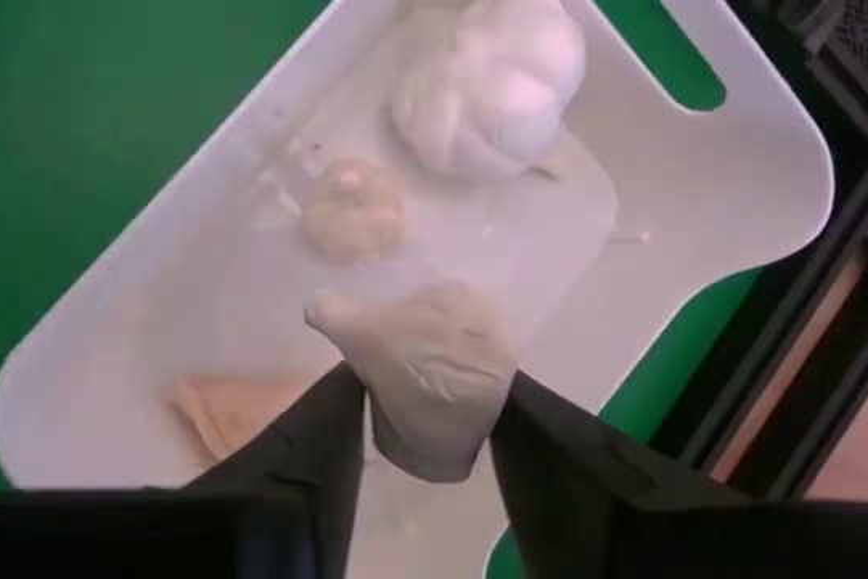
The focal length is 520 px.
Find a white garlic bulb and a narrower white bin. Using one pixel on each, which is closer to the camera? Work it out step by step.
White garlic bulb: at (426, 370), depth ~ 8.6 cm
Narrower white bin: at (701, 177), depth ~ 16.9 cm
Depths: 8.6 < 16.9
Closer: white garlic bulb
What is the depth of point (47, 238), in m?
0.17
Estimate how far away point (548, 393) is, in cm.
9.1
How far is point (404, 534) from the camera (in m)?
0.21
